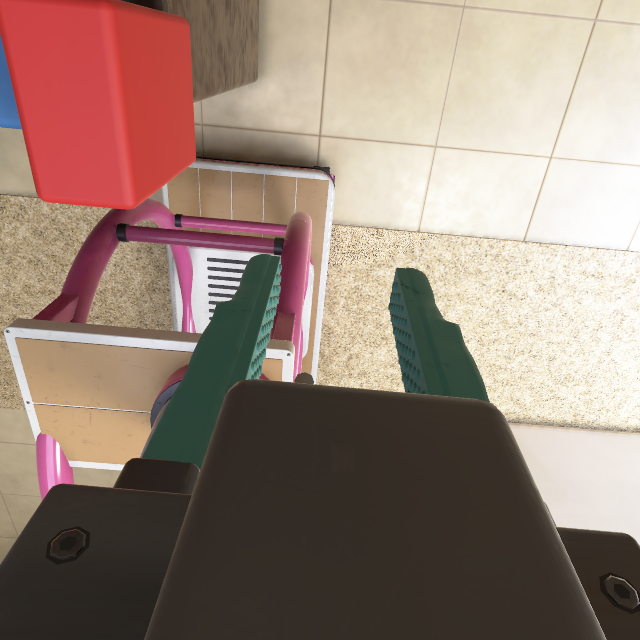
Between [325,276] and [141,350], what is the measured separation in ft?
2.895

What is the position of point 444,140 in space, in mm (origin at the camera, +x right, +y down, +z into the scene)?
(382, -551, 1400)

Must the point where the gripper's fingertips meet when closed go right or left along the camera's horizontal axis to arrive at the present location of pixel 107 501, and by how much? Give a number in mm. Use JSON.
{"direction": "left", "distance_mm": 34}

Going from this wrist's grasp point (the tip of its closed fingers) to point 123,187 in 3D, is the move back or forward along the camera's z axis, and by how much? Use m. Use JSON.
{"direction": "forward", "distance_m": 0.228}

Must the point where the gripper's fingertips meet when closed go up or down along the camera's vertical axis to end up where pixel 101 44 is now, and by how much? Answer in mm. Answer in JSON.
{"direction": "up", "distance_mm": 193}

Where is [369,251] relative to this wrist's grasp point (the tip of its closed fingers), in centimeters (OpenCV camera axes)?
(16.5, -22.2, 140.6)

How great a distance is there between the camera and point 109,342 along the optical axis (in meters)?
0.598

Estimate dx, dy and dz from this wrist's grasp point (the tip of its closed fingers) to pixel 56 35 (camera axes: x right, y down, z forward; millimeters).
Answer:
(-202, -198, 172)

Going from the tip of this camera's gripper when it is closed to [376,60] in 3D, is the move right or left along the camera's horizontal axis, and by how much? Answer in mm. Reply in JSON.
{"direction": "right", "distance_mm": 155}

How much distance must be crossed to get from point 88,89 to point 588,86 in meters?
1.442

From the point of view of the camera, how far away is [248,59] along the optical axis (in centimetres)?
114.0

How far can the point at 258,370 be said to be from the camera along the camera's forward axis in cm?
12.1

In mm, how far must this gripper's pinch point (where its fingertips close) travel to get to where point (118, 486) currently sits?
111

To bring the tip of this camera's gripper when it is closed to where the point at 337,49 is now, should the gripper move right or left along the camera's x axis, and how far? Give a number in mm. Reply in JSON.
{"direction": "right", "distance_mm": 43}

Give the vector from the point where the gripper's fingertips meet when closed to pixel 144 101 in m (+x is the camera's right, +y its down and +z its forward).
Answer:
(-0.162, -0.180, 0.237)

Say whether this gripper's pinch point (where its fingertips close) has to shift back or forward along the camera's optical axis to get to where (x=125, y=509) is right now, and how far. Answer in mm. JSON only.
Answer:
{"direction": "back", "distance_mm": 108}

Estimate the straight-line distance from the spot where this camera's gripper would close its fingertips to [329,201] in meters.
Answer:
1.190

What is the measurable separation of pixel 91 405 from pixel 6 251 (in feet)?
4.216

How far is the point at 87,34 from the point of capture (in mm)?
339

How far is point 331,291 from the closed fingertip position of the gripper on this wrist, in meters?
1.489
